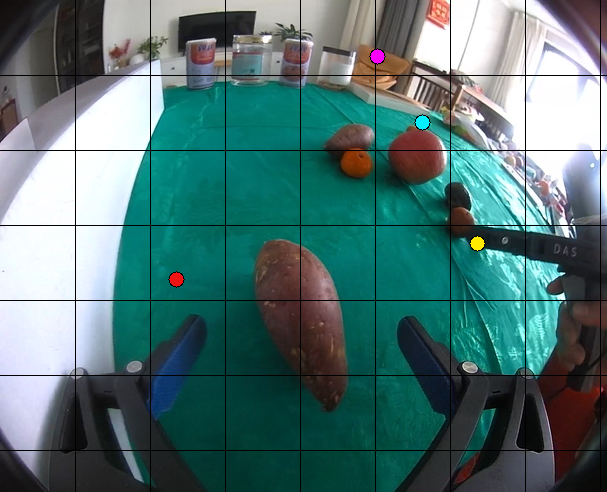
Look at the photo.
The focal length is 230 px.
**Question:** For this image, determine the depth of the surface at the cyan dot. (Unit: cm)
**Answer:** Somewhere near 46.1 cm.

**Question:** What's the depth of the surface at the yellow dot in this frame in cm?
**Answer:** Close to 16.7 cm.

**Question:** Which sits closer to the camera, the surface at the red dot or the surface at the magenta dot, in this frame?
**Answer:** Looks like the surface at the red dot.

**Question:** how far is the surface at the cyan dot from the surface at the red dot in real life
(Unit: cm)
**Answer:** It's about 60.7 cm.

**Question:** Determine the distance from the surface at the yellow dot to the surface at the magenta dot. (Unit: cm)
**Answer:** Somewhere around 256.6 cm.

